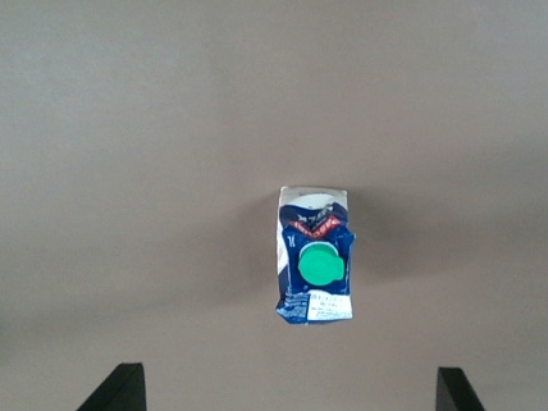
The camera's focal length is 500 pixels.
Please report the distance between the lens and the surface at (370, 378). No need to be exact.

24 inches.

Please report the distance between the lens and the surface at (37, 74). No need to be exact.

22 inches.

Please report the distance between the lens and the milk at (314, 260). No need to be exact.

15 inches.

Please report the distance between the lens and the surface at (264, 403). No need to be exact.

25 inches.

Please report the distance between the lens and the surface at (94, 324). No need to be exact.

25 inches.

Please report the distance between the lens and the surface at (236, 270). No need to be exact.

24 inches.

